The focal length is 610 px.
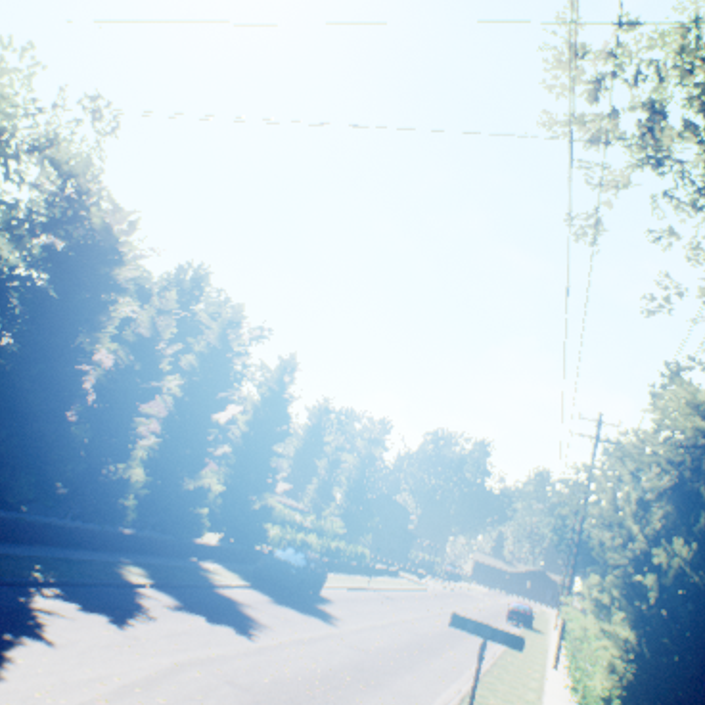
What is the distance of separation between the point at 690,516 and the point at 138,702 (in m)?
7.98

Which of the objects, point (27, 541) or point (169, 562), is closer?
point (27, 541)

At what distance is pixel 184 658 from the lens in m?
12.3

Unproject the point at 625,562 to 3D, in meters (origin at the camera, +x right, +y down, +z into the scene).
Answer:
(3.53, 2.69, 7.98)

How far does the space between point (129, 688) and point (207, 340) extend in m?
19.3

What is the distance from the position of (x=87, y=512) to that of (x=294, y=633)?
8623mm

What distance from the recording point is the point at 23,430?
1876cm

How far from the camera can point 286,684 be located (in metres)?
12.6

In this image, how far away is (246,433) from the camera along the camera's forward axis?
103ft

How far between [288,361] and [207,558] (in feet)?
36.4

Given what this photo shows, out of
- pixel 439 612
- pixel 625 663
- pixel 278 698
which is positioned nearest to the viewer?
pixel 625 663

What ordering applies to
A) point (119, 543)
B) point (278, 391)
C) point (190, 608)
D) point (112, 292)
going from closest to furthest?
point (190, 608)
point (112, 292)
point (119, 543)
point (278, 391)

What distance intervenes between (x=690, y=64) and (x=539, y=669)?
2332 centimetres

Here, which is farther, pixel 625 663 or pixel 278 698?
pixel 278 698

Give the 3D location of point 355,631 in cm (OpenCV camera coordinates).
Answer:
(14, 949, 2161)

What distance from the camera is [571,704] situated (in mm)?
20274

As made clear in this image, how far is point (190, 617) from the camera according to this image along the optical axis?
51.9ft

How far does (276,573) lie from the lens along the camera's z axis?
25.0 metres

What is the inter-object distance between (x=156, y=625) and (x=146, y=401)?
34.2ft

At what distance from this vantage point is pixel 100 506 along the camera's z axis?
21.8 metres

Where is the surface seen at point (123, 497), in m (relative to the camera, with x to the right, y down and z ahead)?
(-7.92, 4.96, 21.87)

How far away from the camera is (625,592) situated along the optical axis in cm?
745

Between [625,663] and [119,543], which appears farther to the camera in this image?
[119,543]
